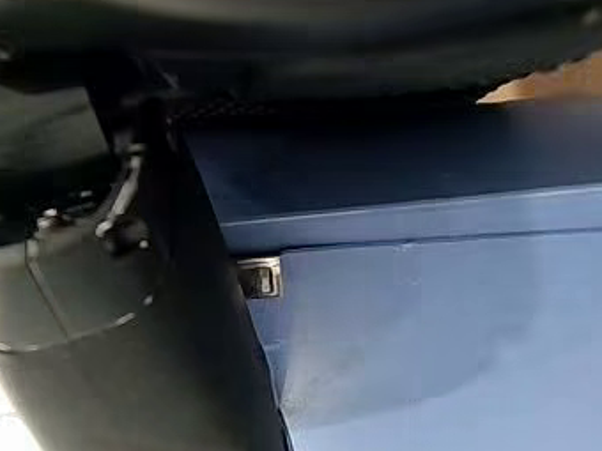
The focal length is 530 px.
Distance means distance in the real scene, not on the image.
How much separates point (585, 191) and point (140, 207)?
67 millimetres

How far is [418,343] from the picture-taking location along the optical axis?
0.101 meters

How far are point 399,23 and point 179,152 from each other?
0.096 ft

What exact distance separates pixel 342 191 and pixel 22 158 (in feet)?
0.160

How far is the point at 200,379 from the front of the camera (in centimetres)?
6.6

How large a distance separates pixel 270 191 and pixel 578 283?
0.177ft

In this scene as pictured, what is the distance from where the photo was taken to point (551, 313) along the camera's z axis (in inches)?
3.84

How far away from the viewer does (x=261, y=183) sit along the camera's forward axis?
0.091 metres

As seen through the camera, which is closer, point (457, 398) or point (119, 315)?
point (119, 315)

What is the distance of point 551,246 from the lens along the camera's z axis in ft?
0.297

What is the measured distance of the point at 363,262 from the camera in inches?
3.59

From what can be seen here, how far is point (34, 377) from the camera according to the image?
61 millimetres

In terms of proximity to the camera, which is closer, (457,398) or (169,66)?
(169,66)

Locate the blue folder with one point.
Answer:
(535, 418)

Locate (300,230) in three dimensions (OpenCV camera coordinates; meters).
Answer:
(0.000, 0.001, 0.088)

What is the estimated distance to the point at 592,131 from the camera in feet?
0.311

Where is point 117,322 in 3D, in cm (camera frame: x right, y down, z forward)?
(-2.1, 1.1, 5.8)

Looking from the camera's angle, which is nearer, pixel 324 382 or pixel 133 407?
pixel 133 407
